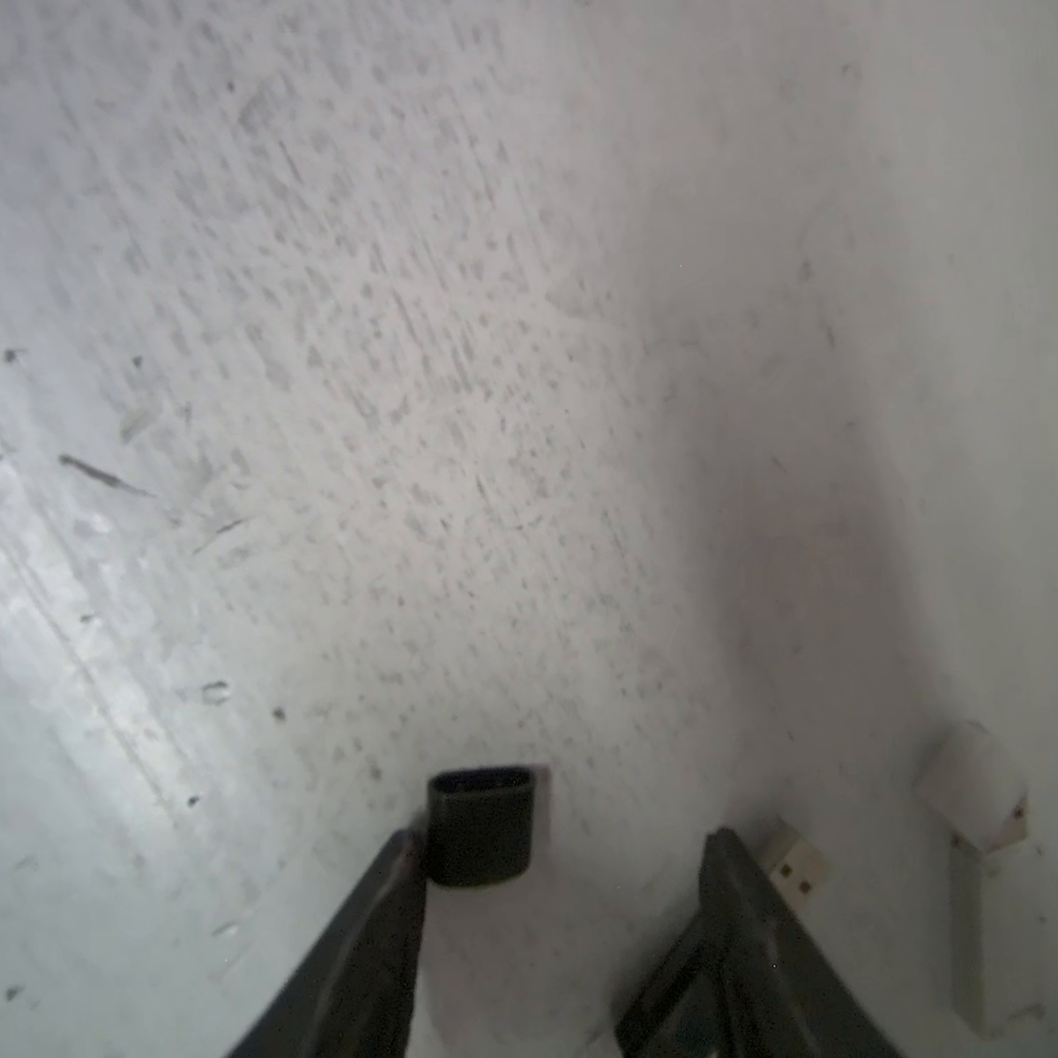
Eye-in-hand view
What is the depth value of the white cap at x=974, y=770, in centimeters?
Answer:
Around 12.5 cm.
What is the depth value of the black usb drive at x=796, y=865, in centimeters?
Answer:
Around 11.5 cm.
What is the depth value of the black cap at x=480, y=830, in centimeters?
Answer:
Around 9.4 cm.
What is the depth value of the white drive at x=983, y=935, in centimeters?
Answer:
Around 12.7 cm.
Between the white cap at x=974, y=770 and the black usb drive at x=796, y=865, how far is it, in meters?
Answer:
Around 0.045 m.
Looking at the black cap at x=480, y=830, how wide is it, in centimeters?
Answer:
Around 1.7 cm.
